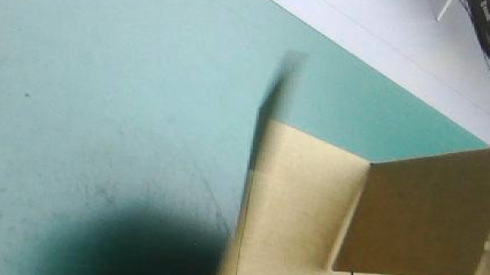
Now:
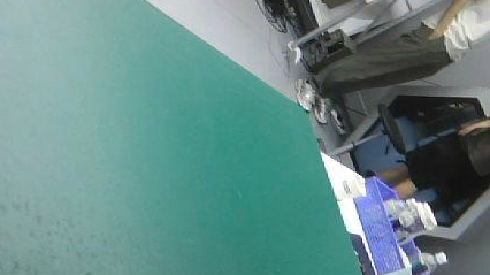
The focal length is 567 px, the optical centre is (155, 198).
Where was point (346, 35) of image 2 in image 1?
out of view
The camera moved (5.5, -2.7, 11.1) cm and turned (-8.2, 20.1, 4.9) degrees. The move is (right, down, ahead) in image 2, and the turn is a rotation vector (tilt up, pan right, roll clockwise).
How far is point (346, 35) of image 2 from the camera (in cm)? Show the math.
In image 1: out of view, so can't triangulate
Estimated depth ~ 433.9 cm
